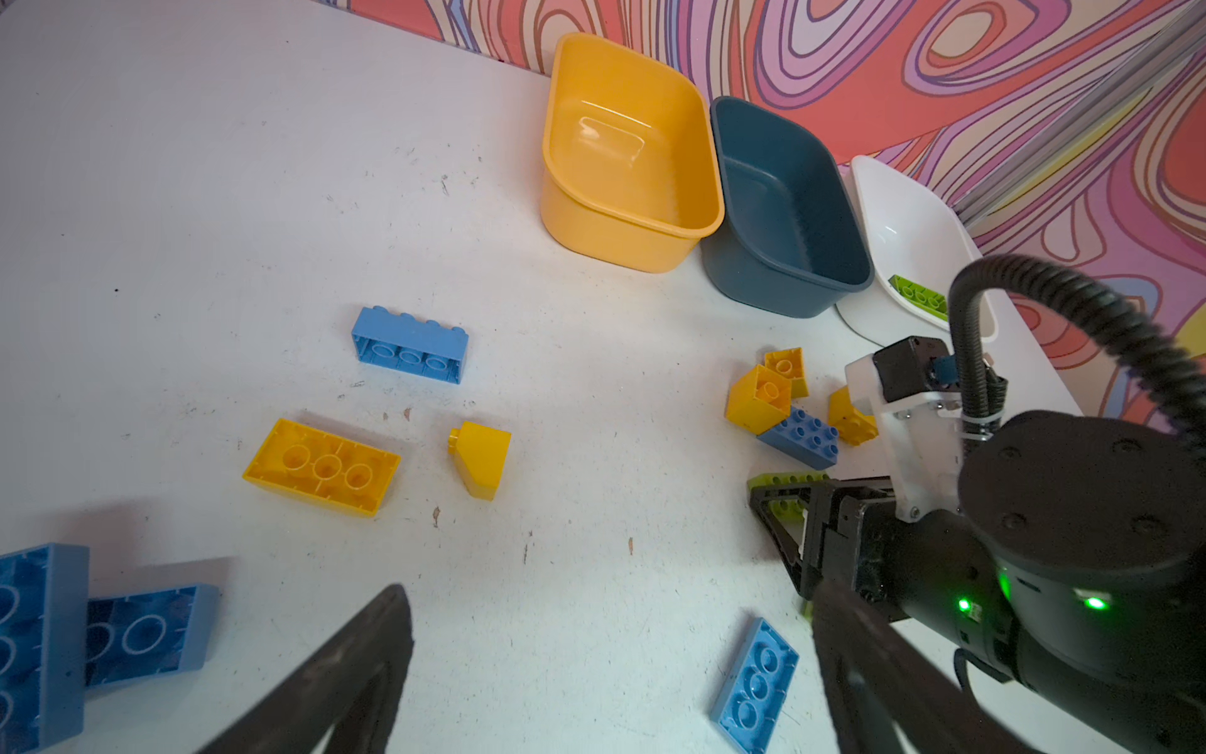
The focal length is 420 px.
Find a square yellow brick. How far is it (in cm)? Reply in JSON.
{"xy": [760, 396], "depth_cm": 32.8}
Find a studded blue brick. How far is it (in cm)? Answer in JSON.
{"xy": [751, 697], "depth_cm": 25.2}
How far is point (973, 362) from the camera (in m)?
0.156
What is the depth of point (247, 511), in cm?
21.9
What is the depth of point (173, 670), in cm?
17.1
